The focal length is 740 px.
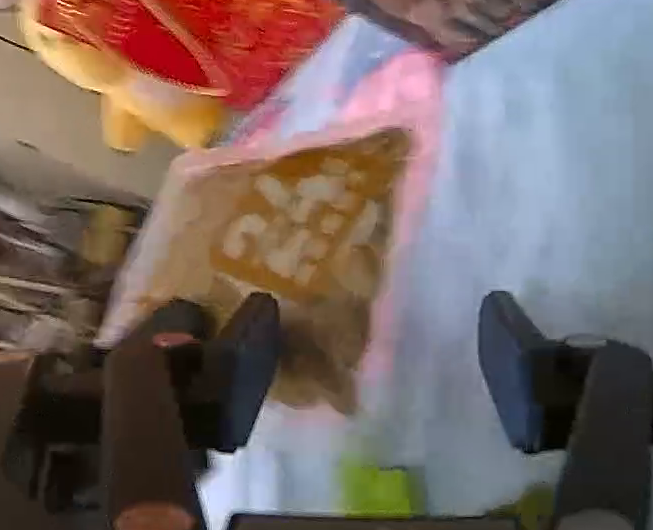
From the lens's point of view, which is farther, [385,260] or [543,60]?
[385,260]

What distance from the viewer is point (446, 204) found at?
231 mm

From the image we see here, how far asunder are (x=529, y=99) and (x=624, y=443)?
5.91 inches

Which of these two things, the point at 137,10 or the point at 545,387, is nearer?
the point at 545,387

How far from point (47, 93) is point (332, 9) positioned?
0.53 m

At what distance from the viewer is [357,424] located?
0.776 feet

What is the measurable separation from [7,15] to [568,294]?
0.83 metres

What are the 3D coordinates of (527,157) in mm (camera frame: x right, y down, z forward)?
(55, -29, 197)

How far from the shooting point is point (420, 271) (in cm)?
23.2

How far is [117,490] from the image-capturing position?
67 millimetres

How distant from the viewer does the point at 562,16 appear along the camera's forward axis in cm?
20.1

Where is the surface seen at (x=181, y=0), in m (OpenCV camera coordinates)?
(-0.097, -0.171, 0.460)

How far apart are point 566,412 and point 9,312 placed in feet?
3.01

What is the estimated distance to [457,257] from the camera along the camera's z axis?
214mm

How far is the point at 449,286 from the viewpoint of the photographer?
21.3cm

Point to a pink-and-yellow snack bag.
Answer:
(292,232)

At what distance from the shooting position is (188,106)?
0.64m

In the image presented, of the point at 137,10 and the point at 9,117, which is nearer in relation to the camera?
the point at 137,10
